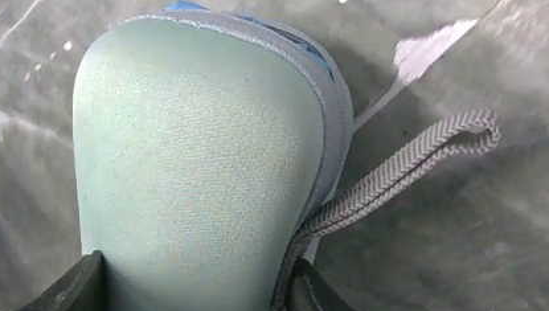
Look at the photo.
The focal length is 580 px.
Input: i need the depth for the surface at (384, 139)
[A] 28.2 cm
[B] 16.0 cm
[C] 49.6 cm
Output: [B] 16.0 cm
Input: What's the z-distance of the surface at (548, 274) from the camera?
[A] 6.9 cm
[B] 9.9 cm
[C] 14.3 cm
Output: [C] 14.3 cm
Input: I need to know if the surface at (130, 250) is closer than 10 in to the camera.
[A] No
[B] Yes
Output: [B] Yes
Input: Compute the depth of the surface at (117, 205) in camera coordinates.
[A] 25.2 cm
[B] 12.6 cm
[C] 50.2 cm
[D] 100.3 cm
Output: [B] 12.6 cm
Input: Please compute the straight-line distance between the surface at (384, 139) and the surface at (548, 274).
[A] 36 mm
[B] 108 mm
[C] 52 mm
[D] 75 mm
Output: [C] 52 mm
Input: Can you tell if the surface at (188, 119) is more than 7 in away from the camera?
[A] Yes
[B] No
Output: [B] No
